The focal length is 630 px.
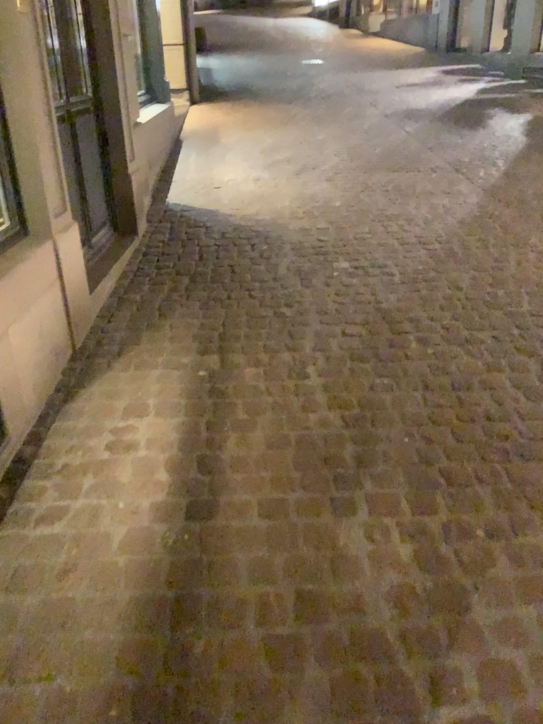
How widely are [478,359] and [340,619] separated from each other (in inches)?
53.8

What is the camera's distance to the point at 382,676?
1.36 m

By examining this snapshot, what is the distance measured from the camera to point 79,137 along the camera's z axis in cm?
321

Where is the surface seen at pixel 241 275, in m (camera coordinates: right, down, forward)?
(-0.15, -0.45, 3.30)

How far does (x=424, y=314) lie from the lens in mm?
2874

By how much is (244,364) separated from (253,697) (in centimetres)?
137

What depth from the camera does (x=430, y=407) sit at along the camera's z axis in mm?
2229

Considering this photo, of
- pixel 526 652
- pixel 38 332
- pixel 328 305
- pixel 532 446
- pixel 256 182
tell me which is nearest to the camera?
pixel 526 652

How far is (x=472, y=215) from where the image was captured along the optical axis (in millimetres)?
4122

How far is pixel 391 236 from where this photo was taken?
3.79 metres

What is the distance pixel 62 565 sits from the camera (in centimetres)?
162

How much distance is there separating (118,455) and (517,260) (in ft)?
8.05

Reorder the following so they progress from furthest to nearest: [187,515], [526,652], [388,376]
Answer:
1. [388,376]
2. [187,515]
3. [526,652]

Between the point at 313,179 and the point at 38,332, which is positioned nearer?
the point at 38,332

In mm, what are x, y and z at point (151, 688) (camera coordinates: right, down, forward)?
(-252, 687, 1335)

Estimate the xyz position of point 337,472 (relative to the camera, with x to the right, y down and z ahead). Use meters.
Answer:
(0.20, 0.34, 1.93)

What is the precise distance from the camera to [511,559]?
1638 millimetres

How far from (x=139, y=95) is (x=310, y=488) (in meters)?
3.26

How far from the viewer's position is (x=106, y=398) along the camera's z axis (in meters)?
2.31

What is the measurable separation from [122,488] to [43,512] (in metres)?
0.22

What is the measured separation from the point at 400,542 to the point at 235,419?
2.43ft

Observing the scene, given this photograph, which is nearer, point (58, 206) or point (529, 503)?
point (529, 503)

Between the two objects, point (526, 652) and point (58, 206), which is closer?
point (526, 652)
